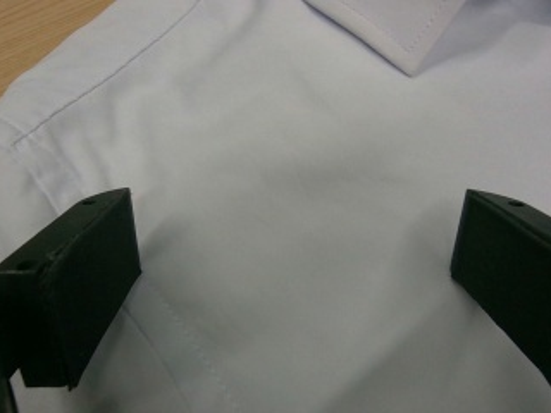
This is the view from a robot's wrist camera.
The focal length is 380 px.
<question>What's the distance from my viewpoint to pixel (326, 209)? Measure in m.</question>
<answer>The camera is 0.109 meters from pixel (326, 209).</answer>
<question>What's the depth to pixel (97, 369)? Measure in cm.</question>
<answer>About 9.0 centimeters from the camera.</answer>
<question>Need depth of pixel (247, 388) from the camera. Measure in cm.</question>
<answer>Depth: 8.8 centimeters.</answer>
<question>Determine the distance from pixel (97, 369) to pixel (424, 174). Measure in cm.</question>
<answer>Around 10.4 centimeters.</answer>
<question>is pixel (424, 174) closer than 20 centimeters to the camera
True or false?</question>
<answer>True.</answer>
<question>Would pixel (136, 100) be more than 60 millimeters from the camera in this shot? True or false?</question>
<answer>True.</answer>
